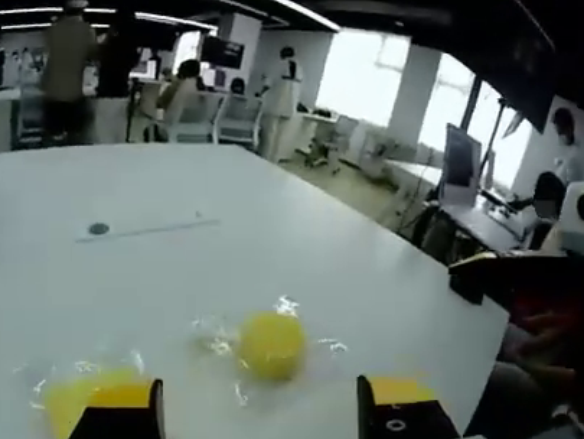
(1) I'm wondering how far the round yellow silicone block @ x=271, y=342 is from the white table @ x=10, y=283.
Options: 174 millimeters | 365 millimeters | 252 millimeters | 528 millimeters
Solution: 365 millimeters
(2) Tell me how wide the round yellow silicone block @ x=271, y=342 is.
Options: 73 millimeters | 155 millimeters
Solution: 73 millimeters
